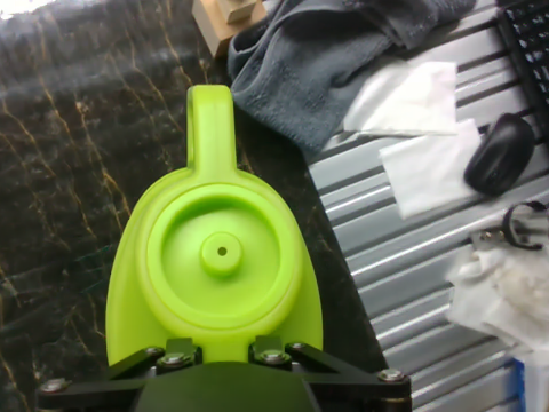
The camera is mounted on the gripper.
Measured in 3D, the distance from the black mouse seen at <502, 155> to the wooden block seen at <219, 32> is 0.36 m.
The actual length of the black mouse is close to 0.10 m.
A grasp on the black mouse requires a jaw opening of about 0.06 m.
